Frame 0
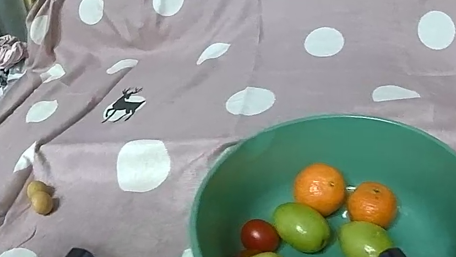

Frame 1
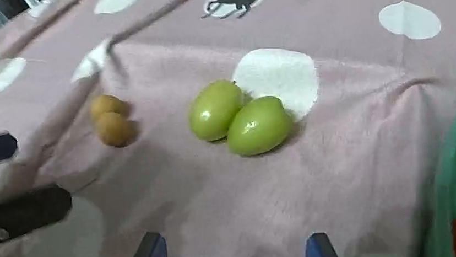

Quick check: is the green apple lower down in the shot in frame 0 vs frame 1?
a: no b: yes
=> b: yes
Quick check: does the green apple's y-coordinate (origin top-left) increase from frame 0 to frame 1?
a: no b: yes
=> a: no
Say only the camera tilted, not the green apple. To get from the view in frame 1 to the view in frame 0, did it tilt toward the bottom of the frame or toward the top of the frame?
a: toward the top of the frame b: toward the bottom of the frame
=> a: toward the top of the frame
